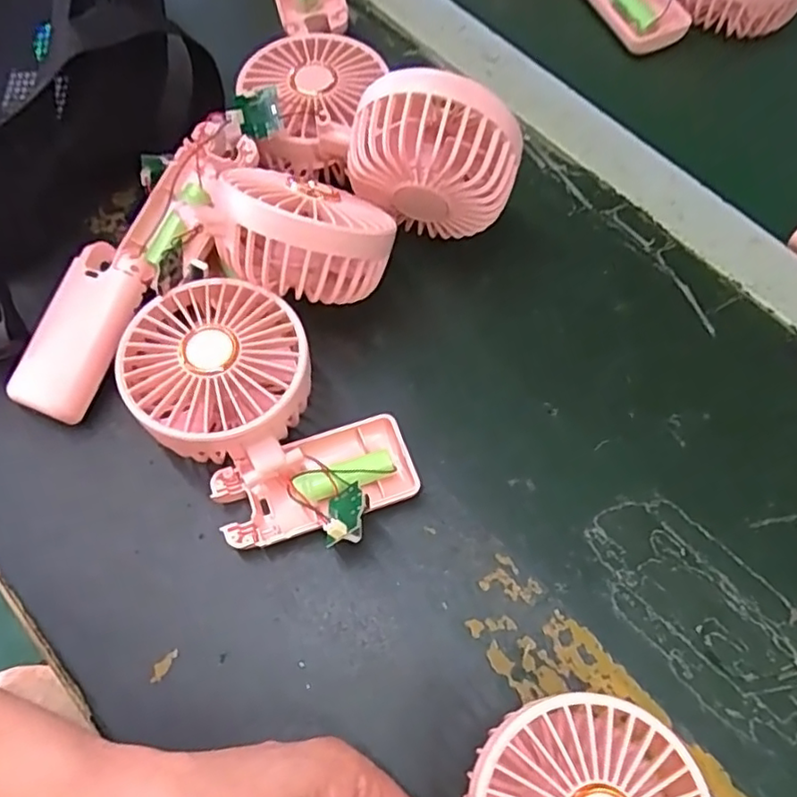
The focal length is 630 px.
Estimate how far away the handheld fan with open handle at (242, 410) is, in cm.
30.3
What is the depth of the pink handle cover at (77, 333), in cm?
32.0
